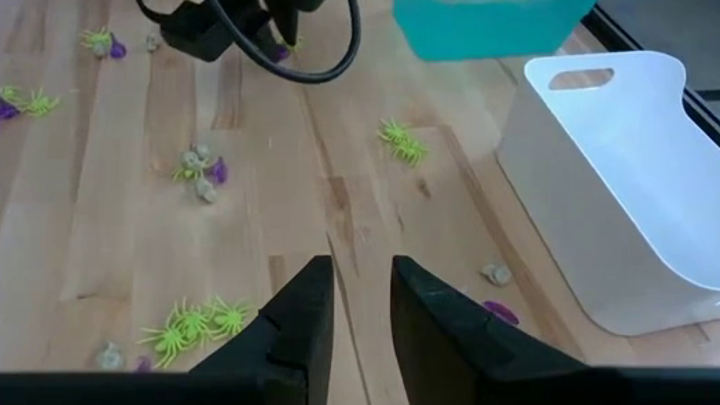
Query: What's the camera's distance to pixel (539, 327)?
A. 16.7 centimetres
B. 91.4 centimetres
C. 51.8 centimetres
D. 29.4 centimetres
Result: D
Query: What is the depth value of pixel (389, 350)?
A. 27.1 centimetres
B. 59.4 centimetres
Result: A
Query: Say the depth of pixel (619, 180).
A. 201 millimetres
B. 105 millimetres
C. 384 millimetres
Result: C
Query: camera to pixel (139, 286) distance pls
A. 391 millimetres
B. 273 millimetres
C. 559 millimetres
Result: B
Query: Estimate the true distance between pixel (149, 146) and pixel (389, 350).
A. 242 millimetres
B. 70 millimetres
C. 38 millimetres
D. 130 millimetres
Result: A
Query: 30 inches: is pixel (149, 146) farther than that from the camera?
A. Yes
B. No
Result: B
